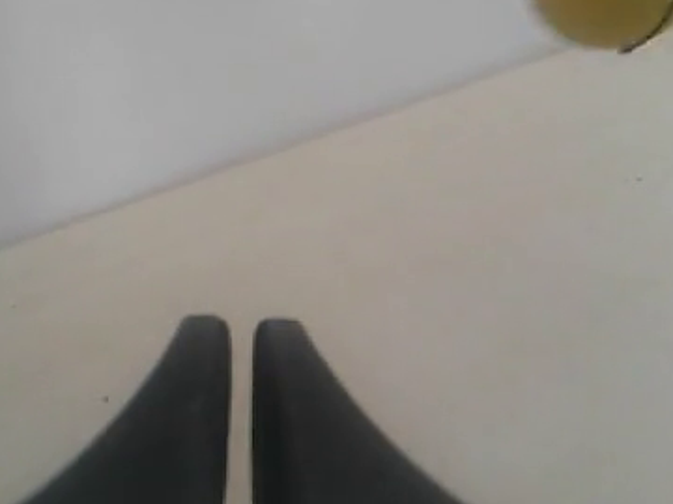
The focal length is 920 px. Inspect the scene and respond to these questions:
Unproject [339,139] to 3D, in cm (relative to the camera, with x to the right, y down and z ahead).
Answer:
(0.2, -8.8, 71.3)

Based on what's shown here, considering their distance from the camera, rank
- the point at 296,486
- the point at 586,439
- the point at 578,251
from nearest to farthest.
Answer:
the point at 296,486
the point at 586,439
the point at 578,251

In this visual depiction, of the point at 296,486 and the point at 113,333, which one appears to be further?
the point at 113,333

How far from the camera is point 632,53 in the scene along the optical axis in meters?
0.88

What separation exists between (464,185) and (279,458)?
0.58 metres

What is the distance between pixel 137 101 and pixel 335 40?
0.545 ft

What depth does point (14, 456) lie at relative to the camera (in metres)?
0.44

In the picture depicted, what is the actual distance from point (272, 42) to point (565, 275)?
245mm

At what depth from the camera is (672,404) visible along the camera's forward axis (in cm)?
49.2

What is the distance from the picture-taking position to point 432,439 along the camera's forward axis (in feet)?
1.51

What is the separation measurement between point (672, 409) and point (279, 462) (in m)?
0.44

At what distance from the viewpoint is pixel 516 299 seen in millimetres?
555

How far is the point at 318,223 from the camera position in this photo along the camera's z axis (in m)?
0.61

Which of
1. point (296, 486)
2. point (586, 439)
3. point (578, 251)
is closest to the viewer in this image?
point (296, 486)

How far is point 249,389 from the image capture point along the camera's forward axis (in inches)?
19.07

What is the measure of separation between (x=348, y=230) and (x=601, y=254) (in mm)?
157

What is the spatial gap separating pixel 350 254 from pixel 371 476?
50.4 cm

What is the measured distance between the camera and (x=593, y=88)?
80.6 centimetres

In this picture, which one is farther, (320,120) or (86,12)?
(320,120)

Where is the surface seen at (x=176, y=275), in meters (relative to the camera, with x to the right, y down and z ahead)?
(-0.097, 0.014, 0.554)

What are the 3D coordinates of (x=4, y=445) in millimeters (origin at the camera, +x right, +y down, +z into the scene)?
(-160, 93, 442)

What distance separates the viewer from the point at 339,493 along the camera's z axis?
7.6 cm
